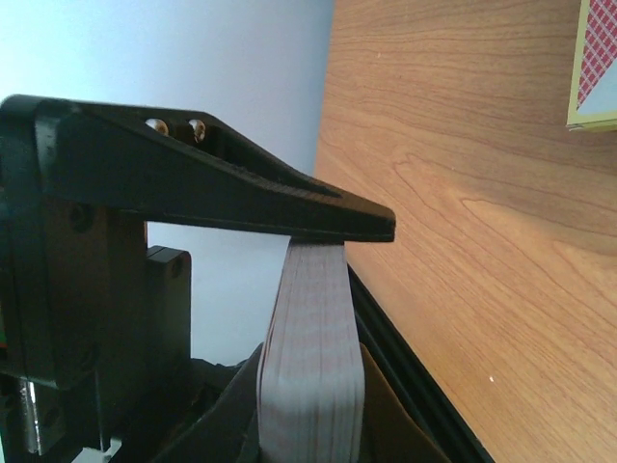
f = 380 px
What's the length of the vector from the brown wooden table at column 463, row 145 to the spot at pixel column 464, row 335 (centimetres)? Digits only.
Answer:
11.4
The brown wooden table at column 463, row 145 is how far from the camera (centimetres)? Digits only.
Answer:
22.4
Of the spot at pixel column 562, row 260 and the spot at pixel column 464, row 335, which one is farther from the camera?
Answer:
spot at pixel column 464, row 335
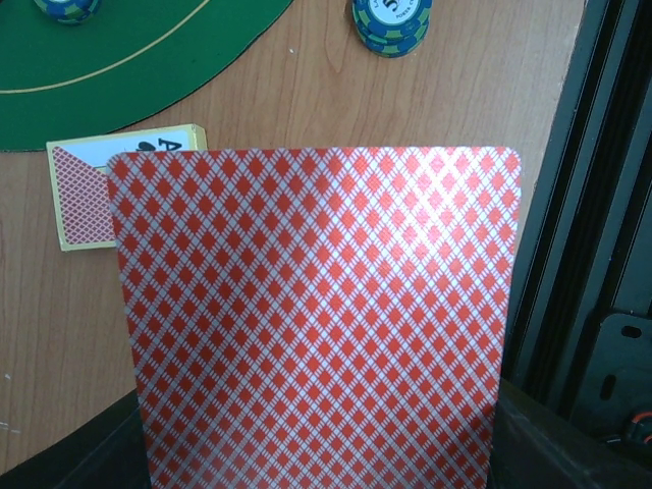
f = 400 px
What's the length of the vector from the spot at pixel column 283, row 271 to the deck at column 82, row 199 (centimetres)? Digits only.
Answer:
21.7
The deck at column 82, row 199 is how far from the camera (centimetres)? Digits only.
Answer:
23.1
Of the spot at pixel column 267, row 112 and the spot at pixel column 229, row 240, which one is farther from the camera?
Answer:
spot at pixel column 267, row 112
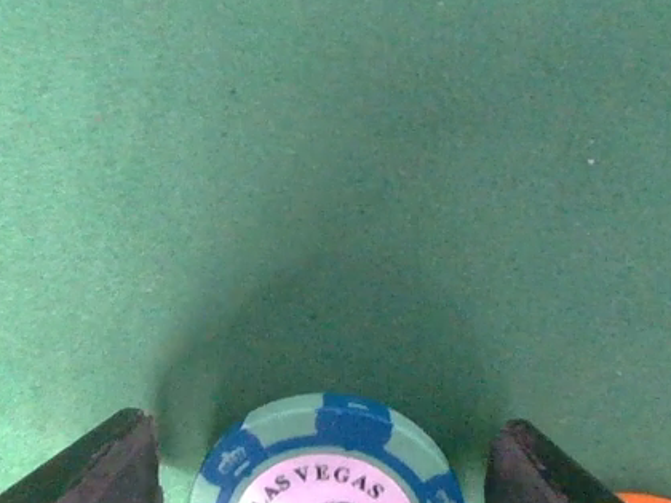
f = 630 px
What's the length of the vector from the spot at pixel column 251, row 10 to the spot at pixel column 665, row 406 (centimetres)? Digits only.
Answer:
8.4
The spot at pixel column 133, row 117 is how far from the camera (centimetres)? Digits only.
Answer:
8.6
